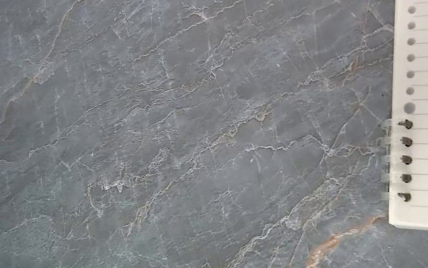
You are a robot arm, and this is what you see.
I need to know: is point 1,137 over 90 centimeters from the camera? No
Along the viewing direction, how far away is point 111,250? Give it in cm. Its depth is about 28.5 centimeters.
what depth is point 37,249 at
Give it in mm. 329 millimeters from the camera.
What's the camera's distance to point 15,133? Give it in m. 0.377 meters or so.
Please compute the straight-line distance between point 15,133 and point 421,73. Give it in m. ~0.354 meters
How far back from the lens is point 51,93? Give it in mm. Its depth is about 362 millimeters.
